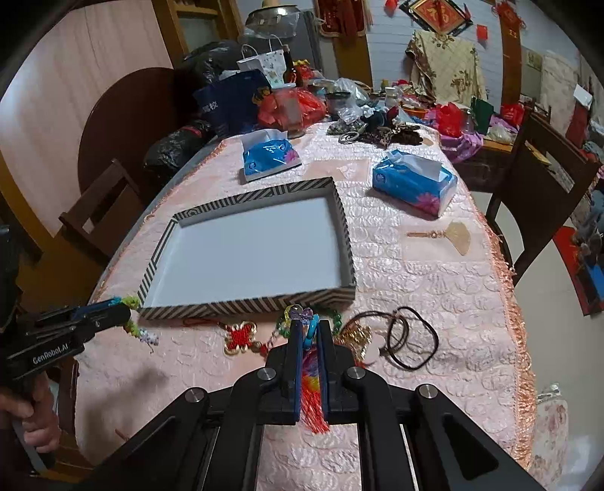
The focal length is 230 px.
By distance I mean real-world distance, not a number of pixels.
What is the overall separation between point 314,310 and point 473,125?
77.00 inches

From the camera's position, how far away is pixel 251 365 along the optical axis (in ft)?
0.804

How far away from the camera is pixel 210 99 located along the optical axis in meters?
0.656

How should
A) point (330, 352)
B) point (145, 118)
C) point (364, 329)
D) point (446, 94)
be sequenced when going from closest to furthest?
point (330, 352) → point (364, 329) → point (145, 118) → point (446, 94)

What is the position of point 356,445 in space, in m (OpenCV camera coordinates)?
(0.051, 0.170, 0.171)

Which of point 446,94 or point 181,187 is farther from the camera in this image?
point 446,94

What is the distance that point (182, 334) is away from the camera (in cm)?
28.5

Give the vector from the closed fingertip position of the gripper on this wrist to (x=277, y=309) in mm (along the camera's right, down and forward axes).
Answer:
(-32, 14, 149)

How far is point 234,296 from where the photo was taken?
12.12 inches

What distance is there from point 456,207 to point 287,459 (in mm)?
439

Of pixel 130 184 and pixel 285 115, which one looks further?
pixel 130 184

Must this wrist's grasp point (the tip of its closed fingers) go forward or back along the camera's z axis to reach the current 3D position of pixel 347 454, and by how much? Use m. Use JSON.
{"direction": "forward", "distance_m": 0.038}

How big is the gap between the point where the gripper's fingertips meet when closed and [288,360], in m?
0.046

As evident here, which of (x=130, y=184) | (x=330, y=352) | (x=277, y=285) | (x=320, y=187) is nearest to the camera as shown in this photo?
(x=330, y=352)

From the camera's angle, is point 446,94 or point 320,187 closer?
point 320,187

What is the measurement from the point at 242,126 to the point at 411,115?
51.73 inches

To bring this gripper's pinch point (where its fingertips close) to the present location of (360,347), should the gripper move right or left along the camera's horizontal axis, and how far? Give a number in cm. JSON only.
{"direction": "right", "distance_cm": 5.9}

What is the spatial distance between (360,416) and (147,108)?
1.490 meters

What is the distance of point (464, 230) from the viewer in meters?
0.295

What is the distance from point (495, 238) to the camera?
0.897ft

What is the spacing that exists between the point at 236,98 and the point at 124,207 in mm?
640

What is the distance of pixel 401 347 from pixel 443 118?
5.849ft

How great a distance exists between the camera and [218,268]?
13.62 inches

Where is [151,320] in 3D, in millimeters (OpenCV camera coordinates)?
(-244, 84, 311)

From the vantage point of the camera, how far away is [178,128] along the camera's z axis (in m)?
1.072

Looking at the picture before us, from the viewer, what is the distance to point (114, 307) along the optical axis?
6.10 inches

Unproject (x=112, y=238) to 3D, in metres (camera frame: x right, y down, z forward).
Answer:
(-0.763, -0.120, 0.694)
